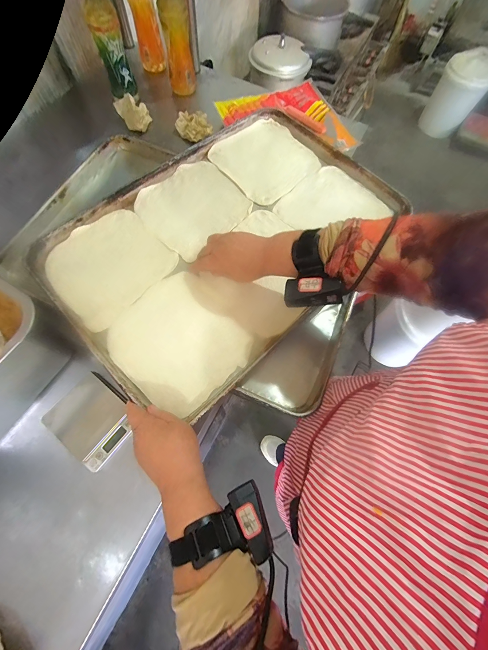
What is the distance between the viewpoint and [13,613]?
1.179ft

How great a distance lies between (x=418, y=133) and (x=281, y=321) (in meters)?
2.343

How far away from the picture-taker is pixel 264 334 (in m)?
0.440

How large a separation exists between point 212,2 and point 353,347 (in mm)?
1601

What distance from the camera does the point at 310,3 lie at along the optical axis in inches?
56.50

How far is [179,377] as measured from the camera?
0.404m

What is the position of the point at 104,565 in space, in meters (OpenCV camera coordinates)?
(-0.196, 0.338, 0.382)

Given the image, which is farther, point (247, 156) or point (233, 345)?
point (247, 156)

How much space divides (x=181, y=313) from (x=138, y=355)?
93 millimetres

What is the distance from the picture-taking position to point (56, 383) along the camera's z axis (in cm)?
48.1

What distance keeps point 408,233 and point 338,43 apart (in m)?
1.916

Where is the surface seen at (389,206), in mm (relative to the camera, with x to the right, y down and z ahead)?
(291, -237, 543)

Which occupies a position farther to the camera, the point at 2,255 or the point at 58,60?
the point at 58,60

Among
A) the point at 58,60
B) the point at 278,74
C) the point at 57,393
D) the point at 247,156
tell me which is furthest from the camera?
the point at 278,74

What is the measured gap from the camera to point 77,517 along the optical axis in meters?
0.395

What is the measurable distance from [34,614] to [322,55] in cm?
208.4

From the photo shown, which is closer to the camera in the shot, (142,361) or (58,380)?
(142,361)

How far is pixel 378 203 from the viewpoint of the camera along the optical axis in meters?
0.542

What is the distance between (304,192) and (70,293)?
47.1 centimetres

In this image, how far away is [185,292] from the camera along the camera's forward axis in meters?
0.453

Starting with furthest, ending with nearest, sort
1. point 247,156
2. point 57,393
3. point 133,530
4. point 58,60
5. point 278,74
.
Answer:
point 278,74 → point 58,60 → point 247,156 → point 57,393 → point 133,530

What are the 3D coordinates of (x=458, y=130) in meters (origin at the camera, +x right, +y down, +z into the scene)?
(1.571, -1.422, 1.986)

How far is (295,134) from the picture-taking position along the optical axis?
605 millimetres
